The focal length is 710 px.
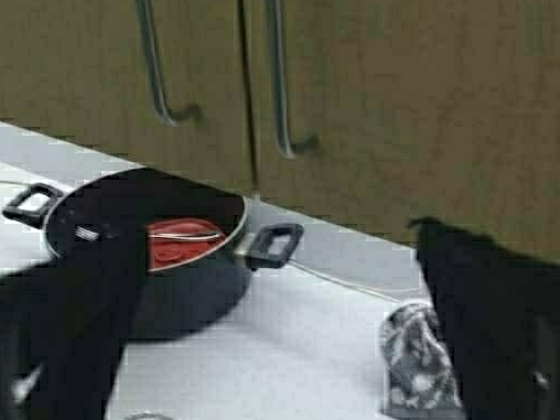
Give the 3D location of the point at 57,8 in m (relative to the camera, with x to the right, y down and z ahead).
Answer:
(-0.117, -0.107, 0.376)

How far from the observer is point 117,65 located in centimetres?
36.8

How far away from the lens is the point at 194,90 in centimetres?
34.5

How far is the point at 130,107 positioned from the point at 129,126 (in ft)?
0.04

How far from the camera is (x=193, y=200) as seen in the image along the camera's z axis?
841 millimetres

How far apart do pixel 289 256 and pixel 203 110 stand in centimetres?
37.3

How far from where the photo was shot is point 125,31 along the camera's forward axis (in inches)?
13.83

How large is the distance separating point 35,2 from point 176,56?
10.1 centimetres

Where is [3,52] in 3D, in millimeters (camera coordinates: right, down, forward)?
(-165, -95, 428)

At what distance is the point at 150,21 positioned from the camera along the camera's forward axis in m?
0.32

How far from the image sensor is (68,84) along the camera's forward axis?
403 millimetres

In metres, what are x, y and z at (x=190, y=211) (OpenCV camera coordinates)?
(-0.106, 0.001, 0.846)

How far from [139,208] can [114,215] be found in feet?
0.10

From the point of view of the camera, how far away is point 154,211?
85.1 centimetres

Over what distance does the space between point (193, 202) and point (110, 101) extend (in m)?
0.46

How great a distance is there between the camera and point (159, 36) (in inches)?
13.39

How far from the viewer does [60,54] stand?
39.4 centimetres
